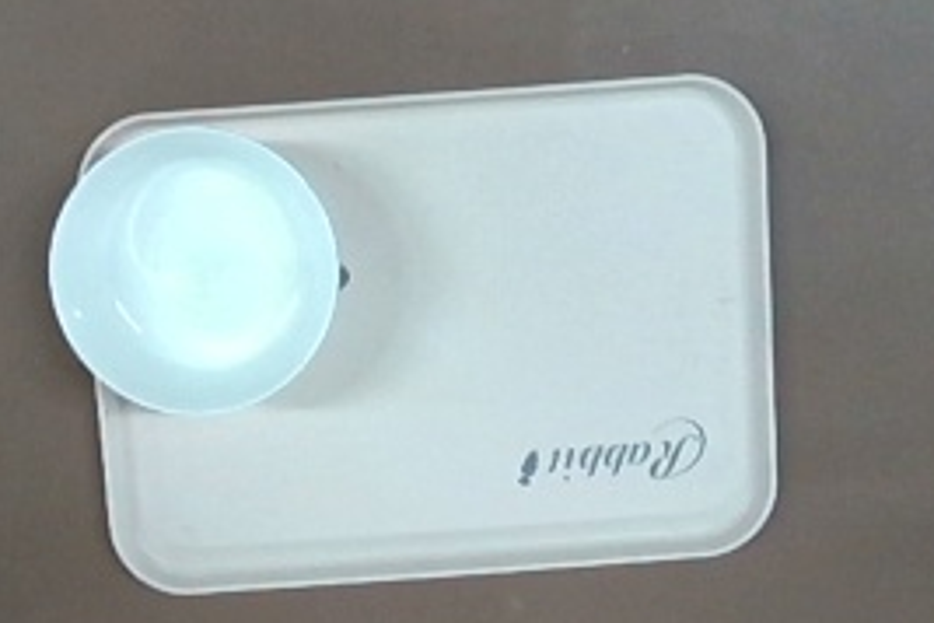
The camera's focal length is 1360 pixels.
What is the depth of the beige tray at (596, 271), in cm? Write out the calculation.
True size ≈ 21.8 cm
Opposite edges: (419, 98), (452, 573)
Size in pixels = sqrt((452 - 419)^2 + (573 - 98)^2) = 476 px
Depth = focal length * true size / size in pixels = 1360 * 21.8 / 476 = 62.3 cm
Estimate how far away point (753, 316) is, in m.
0.615
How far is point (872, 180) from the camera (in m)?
0.610
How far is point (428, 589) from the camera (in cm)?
63.1
